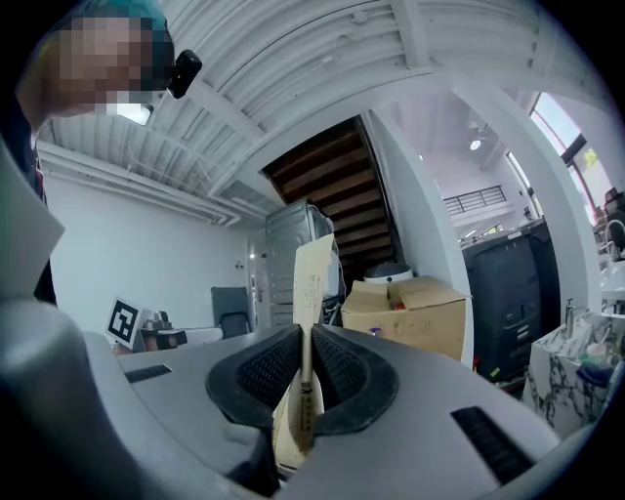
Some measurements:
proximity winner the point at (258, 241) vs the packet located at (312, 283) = The packet located at (312, 283)
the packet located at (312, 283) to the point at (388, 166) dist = 1.9 meters
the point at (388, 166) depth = 1.4 meters
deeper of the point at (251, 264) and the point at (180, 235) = The point at (251, 264)
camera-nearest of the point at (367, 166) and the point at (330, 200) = The point at (367, 166)
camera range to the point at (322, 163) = 1.7 meters
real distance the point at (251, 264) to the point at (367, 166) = 2.6 meters
